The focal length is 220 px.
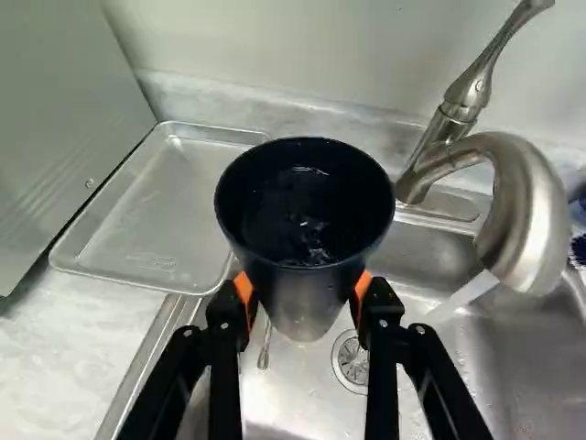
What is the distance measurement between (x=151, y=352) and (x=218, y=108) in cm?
39.8

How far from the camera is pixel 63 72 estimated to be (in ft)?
0.821

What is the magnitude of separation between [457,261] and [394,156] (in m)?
0.236

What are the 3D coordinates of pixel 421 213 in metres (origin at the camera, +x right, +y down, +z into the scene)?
(0.203, -0.028, 0.371)

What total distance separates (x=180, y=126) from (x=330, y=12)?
32.7 cm

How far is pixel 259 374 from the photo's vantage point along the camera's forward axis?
0.417m

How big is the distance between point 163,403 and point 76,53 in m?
0.404

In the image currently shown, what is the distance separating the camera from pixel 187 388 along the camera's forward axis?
111mm

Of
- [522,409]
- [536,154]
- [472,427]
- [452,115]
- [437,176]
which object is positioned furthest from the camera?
[522,409]

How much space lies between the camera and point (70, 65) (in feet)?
0.838

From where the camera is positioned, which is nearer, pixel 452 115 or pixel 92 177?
pixel 452 115

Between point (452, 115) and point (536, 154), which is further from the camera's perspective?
point (452, 115)

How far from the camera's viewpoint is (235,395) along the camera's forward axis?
0.296ft

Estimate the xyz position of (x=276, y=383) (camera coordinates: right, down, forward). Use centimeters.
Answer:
(-4.7, 29.1, 41.2)

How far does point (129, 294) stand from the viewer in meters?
0.278

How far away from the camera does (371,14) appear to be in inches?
11.11

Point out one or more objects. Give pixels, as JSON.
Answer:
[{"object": "dark cup", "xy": [305, 275]}]

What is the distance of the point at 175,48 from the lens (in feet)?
1.185
